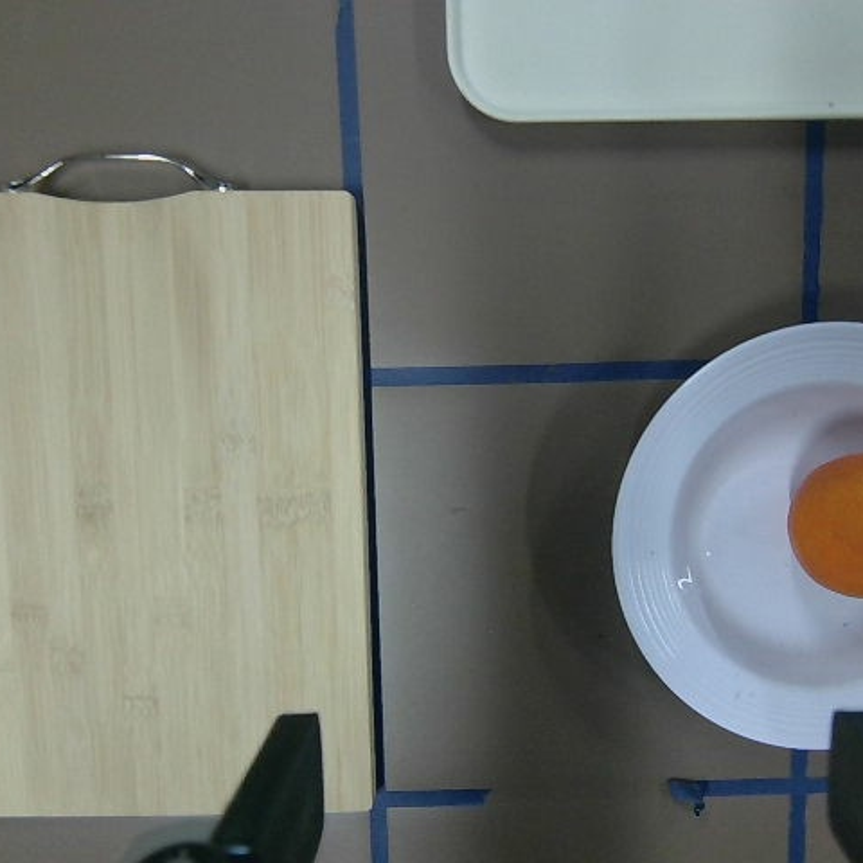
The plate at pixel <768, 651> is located 326 millimetres from the end effector's fingertips.
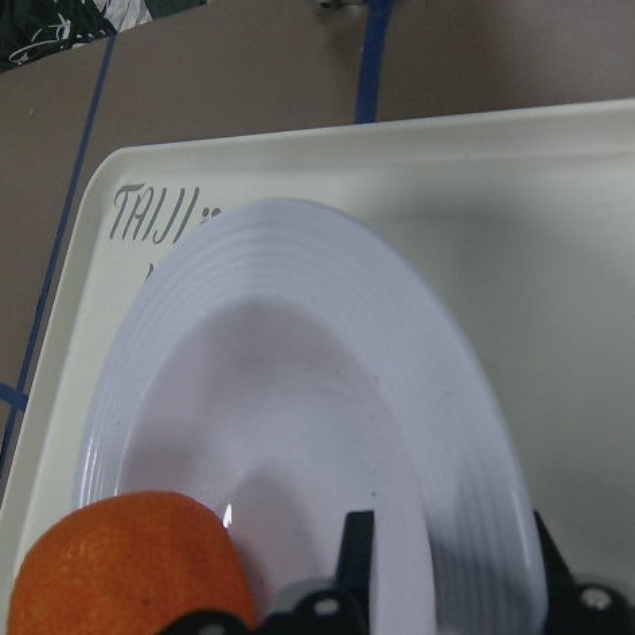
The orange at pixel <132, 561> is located 77 millimetres from the end effector's fingertips.
